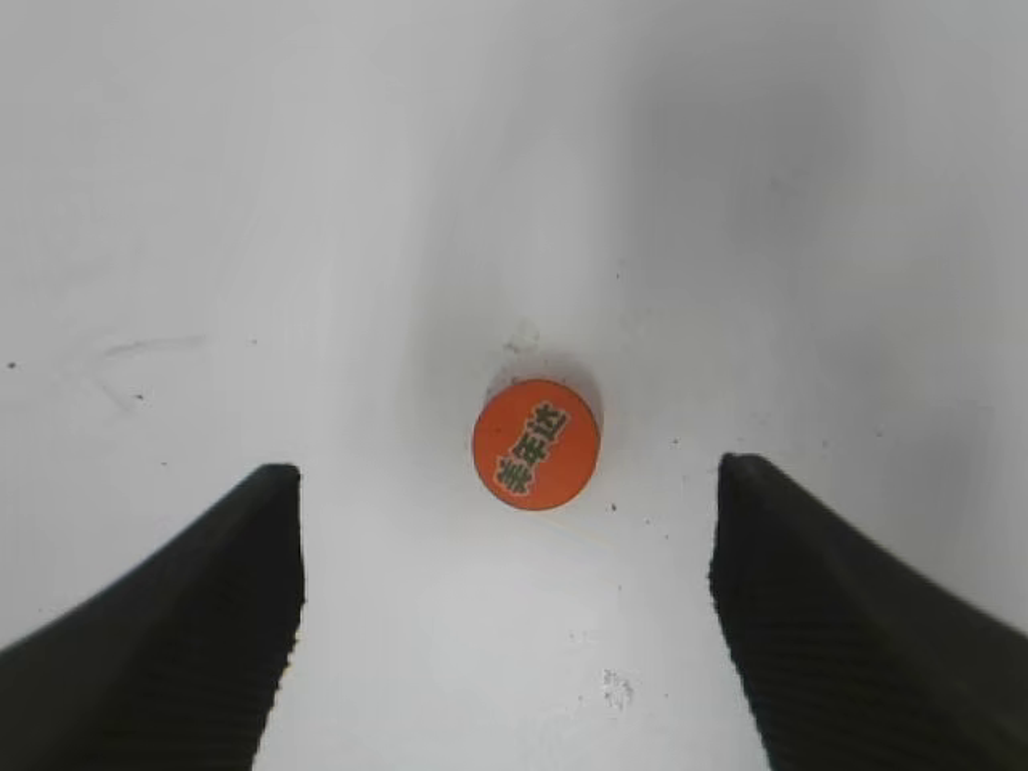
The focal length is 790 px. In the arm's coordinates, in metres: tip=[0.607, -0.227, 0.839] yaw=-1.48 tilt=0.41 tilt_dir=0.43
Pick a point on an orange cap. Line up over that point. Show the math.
Orange cap: at (537, 434)
Where the gripper would land: (535, 469)
Error right in the image ≈ 0.000 m
Error up in the image ≈ 0.007 m
Image right, in the arm's axes = (cos(yaw), sin(yaw)) = (cos(-1.48), sin(-1.48)) = (0.091, -0.996)
Image up, in the arm's axes = (-sin(yaw), cos(yaw)) = (0.996, 0.091)
Move = error right · image right + error up · image up = 0.000 · (0.091, -0.996) + 0.007 · (0.996, 0.091) = (0.007, 0.001) m
New position = tip + move = (0.607, -0.227) + (0.007, 0.001) = (0.614, -0.226) m
Distance to move = √(0.007² + 0.001²) = 0.007 m
Lined up before moving (within 0.02 m)? 0.007 < 0.02, so yes
